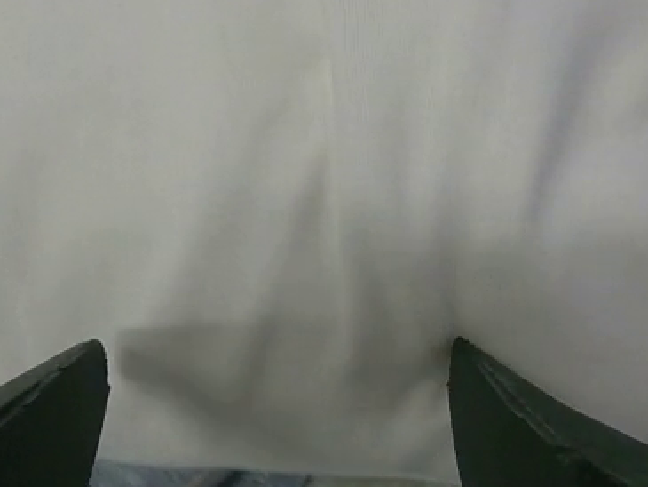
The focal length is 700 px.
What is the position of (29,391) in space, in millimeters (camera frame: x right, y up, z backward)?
(-48, -24, -110)

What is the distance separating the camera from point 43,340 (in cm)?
19.4

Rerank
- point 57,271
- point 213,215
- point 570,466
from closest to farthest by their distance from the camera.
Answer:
point 570,466 → point 213,215 → point 57,271

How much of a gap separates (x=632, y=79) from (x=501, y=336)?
0.057 metres

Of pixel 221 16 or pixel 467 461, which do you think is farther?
pixel 221 16

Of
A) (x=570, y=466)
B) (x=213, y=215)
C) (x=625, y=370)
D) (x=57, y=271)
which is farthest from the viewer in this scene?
(x=57, y=271)

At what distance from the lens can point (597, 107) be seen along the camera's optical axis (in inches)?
5.48

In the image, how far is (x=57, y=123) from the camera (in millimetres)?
184

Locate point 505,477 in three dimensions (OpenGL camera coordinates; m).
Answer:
(0.028, -0.036, -0.108)

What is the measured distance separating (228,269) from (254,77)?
0.148 feet

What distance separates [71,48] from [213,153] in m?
0.053

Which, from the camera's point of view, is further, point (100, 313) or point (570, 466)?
point (100, 313)

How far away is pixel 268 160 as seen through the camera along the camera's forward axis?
0.161 meters

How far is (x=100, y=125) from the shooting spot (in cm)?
17.9

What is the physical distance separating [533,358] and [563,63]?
2.38 inches

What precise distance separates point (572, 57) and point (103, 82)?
11.2cm

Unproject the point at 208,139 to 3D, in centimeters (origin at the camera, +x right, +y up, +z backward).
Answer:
(-2.8, 2.5, -16.6)

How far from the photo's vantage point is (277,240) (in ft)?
0.527

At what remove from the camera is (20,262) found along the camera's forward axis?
0.194 m

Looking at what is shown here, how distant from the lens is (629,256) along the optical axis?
0.455 ft

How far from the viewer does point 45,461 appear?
112mm

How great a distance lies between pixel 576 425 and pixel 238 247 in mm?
89

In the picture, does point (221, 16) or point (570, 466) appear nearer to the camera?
point (570, 466)
